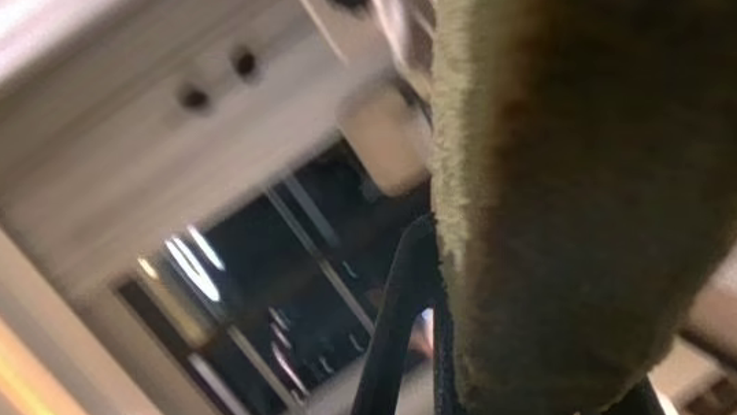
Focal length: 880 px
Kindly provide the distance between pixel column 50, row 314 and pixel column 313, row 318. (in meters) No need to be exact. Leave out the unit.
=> 1.5
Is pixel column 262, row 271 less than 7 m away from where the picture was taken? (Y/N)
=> Y.
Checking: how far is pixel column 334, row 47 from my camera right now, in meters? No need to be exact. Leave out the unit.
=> 4.4
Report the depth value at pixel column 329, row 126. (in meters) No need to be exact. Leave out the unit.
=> 4.9
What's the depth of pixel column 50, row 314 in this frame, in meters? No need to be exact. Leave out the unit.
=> 4.7
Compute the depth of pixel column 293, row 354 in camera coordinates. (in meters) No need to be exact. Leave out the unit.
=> 5.3
